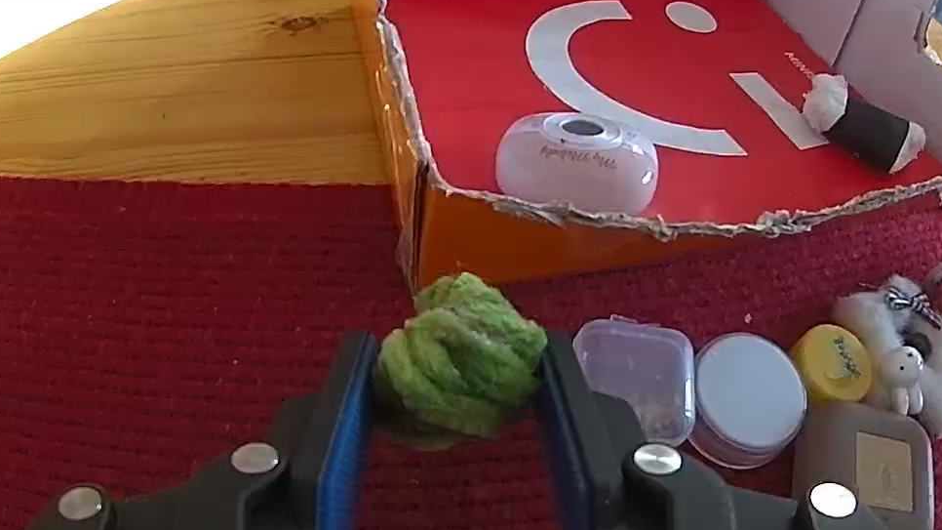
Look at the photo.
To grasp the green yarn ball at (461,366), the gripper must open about 27 millimeters.
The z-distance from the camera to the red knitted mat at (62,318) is 147 millimeters.
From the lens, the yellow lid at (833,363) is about 145 millimeters away.
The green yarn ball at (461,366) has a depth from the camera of 102 millimeters.
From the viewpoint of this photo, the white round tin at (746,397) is 139 millimeters away.
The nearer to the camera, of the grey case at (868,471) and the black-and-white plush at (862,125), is the grey case.
